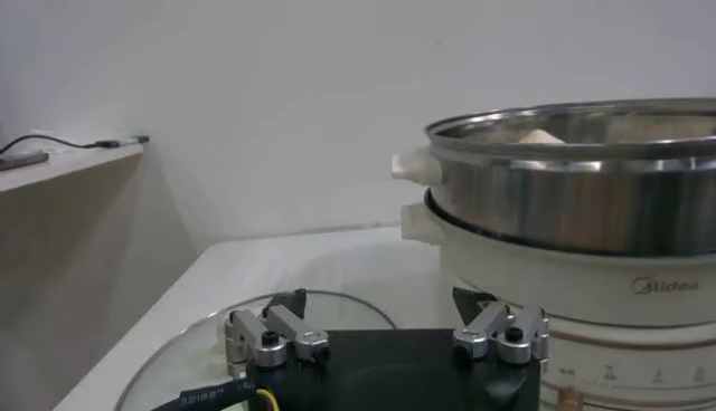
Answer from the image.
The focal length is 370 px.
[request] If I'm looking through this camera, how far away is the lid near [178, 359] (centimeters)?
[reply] ~40.8 cm
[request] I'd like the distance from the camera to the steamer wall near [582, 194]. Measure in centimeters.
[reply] ~23.3 cm
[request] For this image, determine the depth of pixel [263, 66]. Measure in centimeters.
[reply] ~64.2 cm
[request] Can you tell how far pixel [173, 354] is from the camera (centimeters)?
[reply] ~41.7 cm
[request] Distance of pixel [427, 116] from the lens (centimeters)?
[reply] ~66.4 cm
